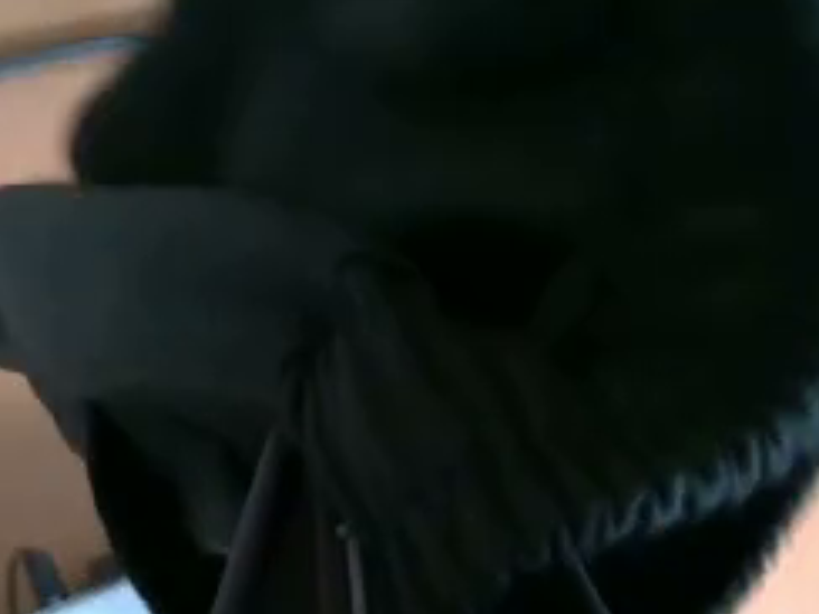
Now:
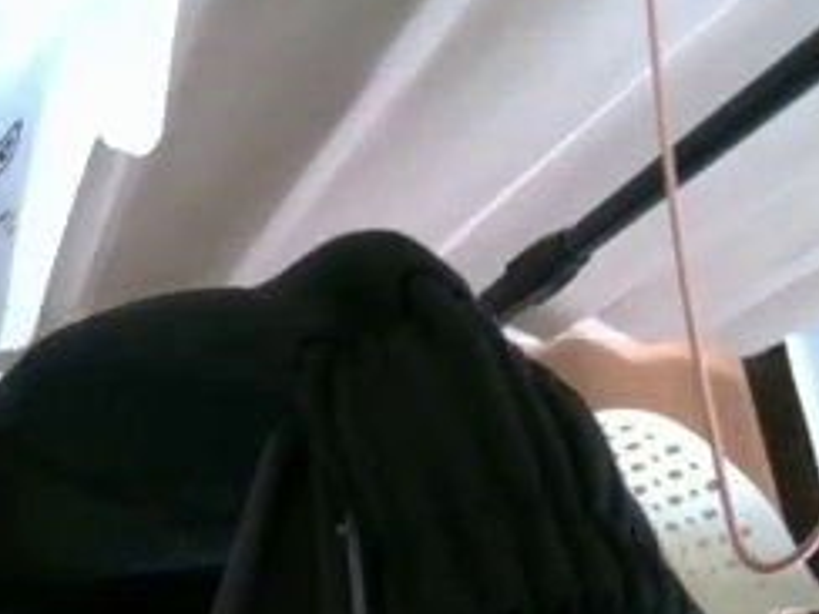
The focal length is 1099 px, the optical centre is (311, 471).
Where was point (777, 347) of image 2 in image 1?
out of view
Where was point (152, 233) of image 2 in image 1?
out of view
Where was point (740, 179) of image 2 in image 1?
out of view
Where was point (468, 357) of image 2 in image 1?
on the gripper
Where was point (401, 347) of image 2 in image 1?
on the gripper
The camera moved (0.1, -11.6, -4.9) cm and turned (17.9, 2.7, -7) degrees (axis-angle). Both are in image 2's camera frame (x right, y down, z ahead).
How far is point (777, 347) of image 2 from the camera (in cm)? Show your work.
Same point in image 1: out of view, so can't triangulate
Estimated depth ≈ 169.9 cm
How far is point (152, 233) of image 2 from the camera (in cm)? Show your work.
Same point in image 1: out of view, so can't triangulate
Estimated depth ≈ 110.7 cm
